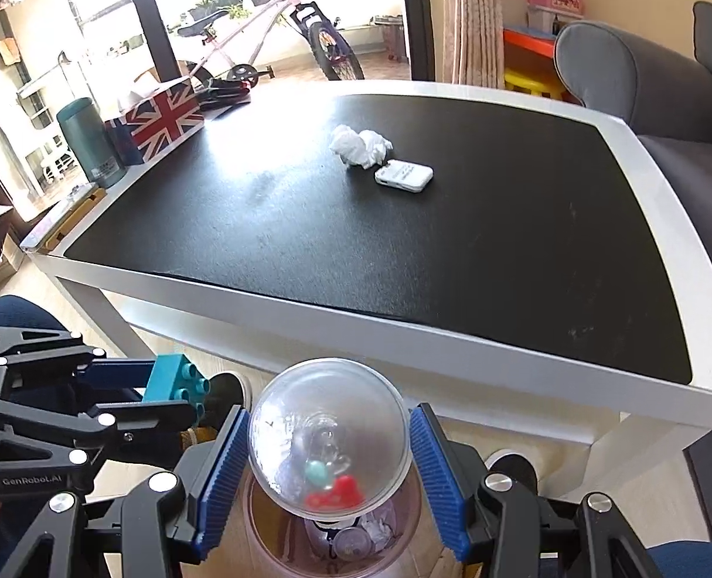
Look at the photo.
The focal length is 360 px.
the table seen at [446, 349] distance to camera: 22 cm
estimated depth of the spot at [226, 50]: 140 cm
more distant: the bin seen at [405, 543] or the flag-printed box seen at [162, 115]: the flag-printed box
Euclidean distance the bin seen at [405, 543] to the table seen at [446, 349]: 25 cm
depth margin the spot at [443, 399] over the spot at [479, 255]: 17 cm
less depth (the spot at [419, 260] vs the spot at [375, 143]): the spot at [419, 260]
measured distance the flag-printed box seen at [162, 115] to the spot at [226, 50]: 130 cm
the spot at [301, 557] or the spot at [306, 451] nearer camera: the spot at [306, 451]
